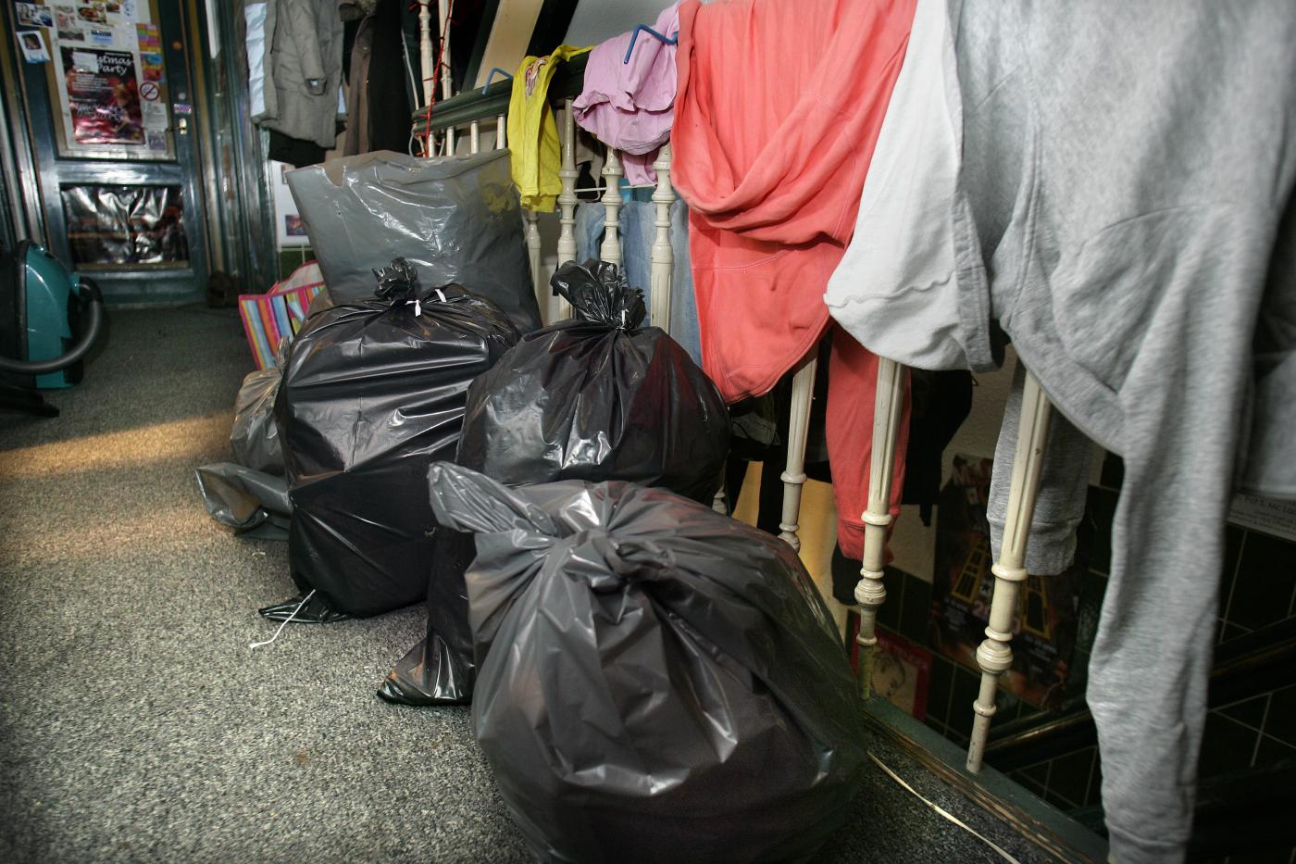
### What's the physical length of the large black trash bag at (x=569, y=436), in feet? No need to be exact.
2

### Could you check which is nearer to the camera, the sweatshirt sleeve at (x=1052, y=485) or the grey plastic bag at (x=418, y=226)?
sweatshirt sleeve

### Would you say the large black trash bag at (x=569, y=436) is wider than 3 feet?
No.

